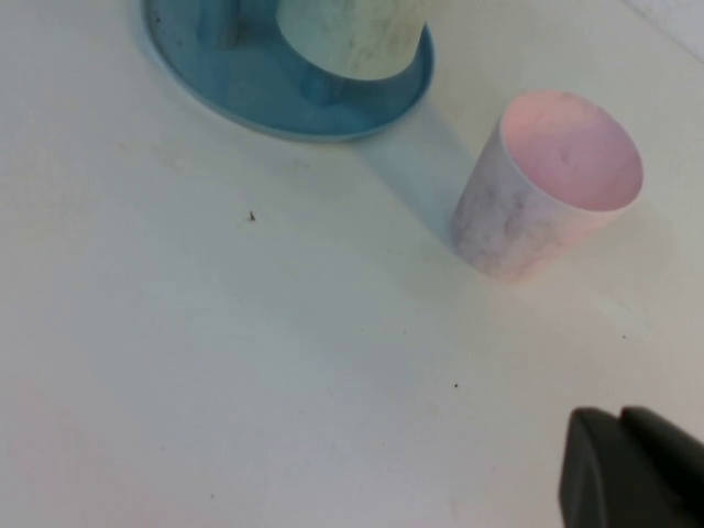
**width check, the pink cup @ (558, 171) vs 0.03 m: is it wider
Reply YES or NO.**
YES.

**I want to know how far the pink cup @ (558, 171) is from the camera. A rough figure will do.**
0.37 m.

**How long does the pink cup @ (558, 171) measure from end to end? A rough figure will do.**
0.10 m.

